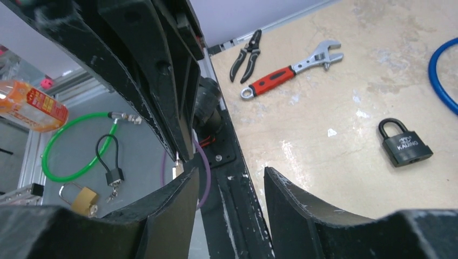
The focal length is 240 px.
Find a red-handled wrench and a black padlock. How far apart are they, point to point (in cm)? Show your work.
Red-handled wrench: at (320, 59), depth ≈ 52.7 cm
Black padlock: at (406, 148), depth ≈ 38.3 cm
Difference in the image plane ≈ 21.2 cm
Depth difference = 52.7 − 38.3 = 14.4 cm
Straight-line distance = √(difference in the image plane² + depth difference²) = √(21.2² + 14.4²) = 25.6 cm
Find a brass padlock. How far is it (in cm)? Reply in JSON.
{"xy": [83, 205], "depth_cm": 51.5}
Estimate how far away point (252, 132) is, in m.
0.506
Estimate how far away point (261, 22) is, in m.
0.678
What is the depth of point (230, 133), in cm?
51.0
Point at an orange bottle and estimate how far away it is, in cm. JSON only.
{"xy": [29, 108], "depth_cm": 57.2}
